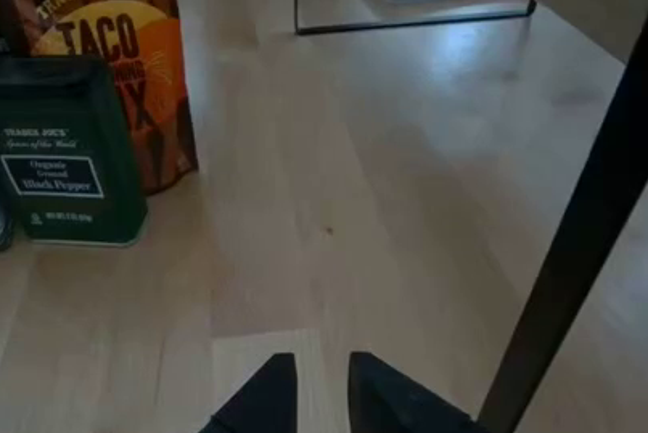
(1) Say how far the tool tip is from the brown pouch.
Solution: 20.8 cm.
